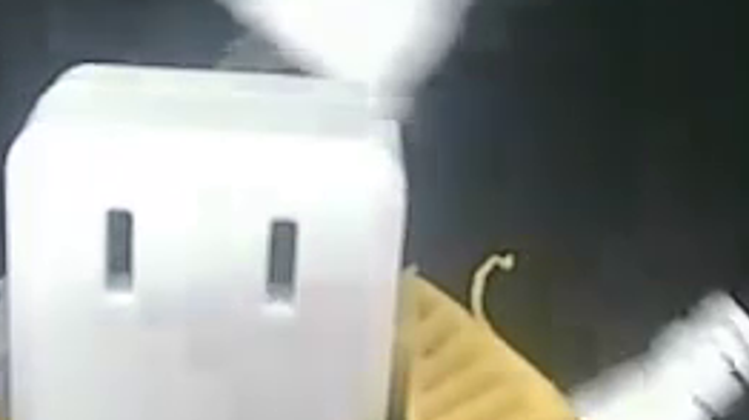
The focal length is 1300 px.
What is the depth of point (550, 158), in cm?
18.1
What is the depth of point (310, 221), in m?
0.106
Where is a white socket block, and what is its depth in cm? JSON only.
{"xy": [204, 215], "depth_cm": 10.7}
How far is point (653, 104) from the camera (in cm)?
17.8
